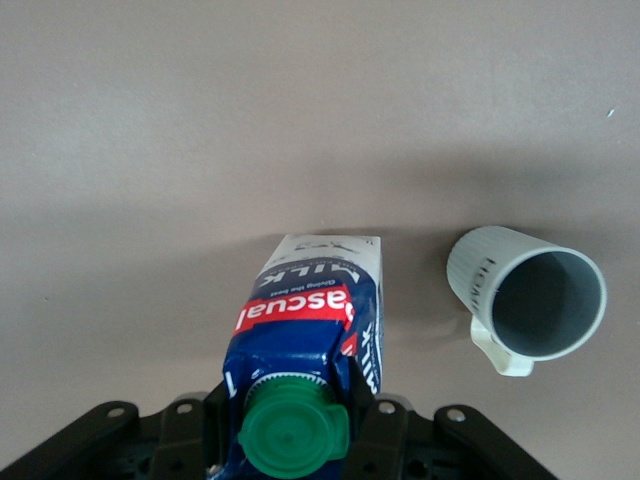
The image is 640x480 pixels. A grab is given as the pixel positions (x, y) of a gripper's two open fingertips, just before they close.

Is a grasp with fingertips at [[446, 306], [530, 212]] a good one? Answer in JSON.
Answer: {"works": false, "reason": "slips"}

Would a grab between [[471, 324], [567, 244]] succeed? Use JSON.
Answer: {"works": true}

